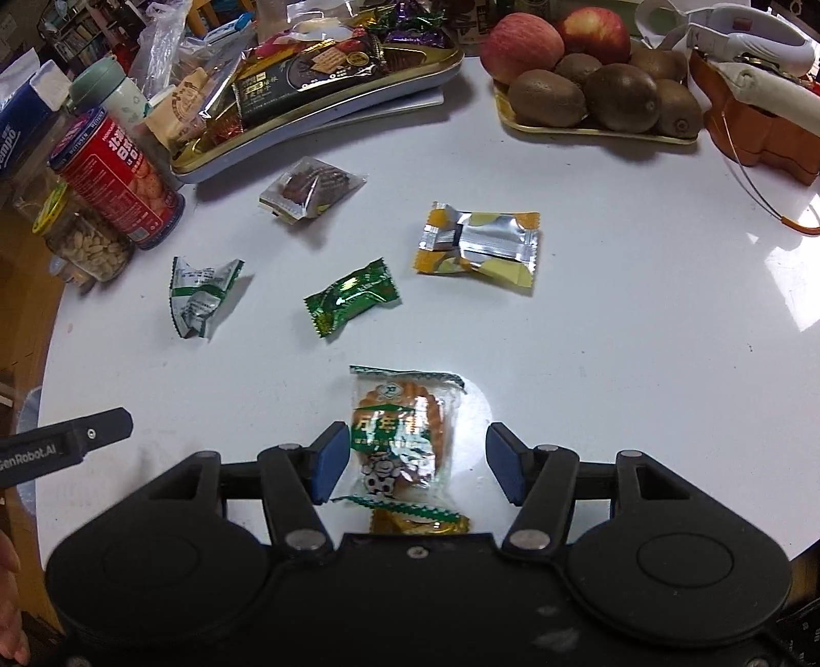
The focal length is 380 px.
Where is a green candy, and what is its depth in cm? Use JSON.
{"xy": [368, 286], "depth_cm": 23.9}
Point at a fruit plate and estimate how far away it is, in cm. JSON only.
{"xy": [505, 112], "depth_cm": 28.6}
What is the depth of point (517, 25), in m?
0.240
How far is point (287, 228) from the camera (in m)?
0.293
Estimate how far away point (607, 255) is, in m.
0.232
